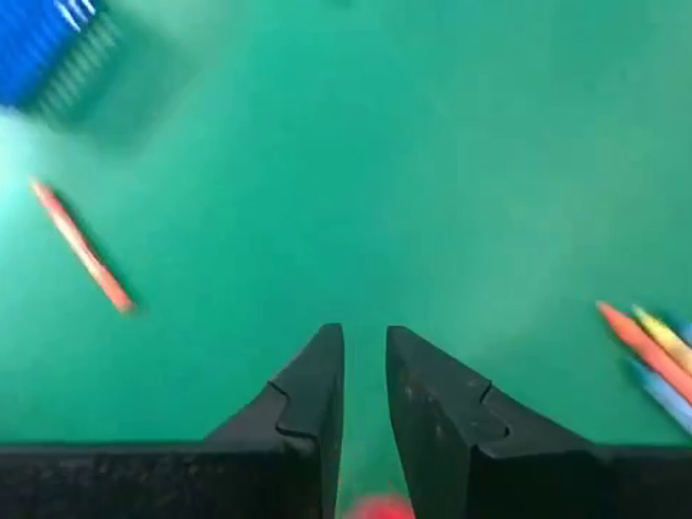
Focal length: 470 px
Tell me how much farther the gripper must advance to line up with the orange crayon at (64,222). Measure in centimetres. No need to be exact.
16
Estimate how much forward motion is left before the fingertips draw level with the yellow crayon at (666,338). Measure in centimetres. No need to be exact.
8
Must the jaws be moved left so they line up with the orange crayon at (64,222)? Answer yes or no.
Yes
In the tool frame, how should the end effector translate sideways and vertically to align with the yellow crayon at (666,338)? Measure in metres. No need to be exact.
right by 0.14, then down by 0.04
